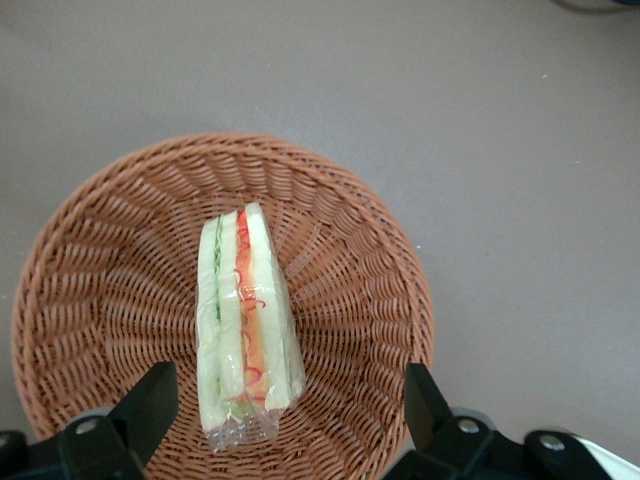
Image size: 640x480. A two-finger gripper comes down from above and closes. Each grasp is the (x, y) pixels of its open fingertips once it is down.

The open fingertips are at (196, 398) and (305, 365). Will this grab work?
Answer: Yes

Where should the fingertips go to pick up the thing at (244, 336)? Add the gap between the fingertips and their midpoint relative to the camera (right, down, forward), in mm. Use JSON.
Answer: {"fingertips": [[177, 393], [319, 352]], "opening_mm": 84, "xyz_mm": [-42, 73, 222]}

